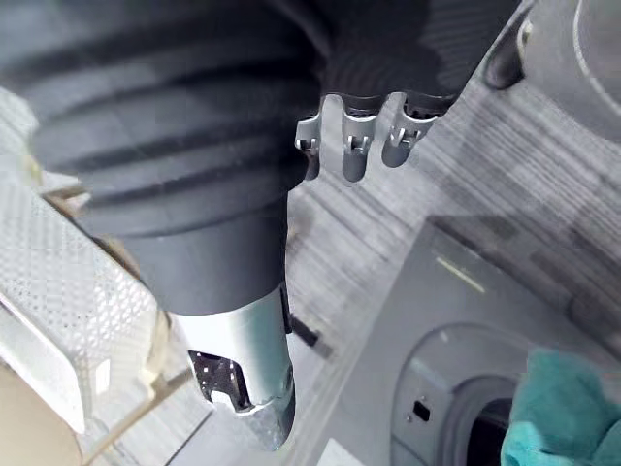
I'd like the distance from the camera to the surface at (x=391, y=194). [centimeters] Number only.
67.3
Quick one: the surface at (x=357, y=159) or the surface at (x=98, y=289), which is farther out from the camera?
surface at (x=98, y=289)
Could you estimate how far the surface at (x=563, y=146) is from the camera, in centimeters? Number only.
51.1
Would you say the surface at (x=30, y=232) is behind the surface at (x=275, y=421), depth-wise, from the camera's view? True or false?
true
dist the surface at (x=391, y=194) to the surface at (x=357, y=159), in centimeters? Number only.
53.8
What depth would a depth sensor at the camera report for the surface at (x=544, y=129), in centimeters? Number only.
51.3
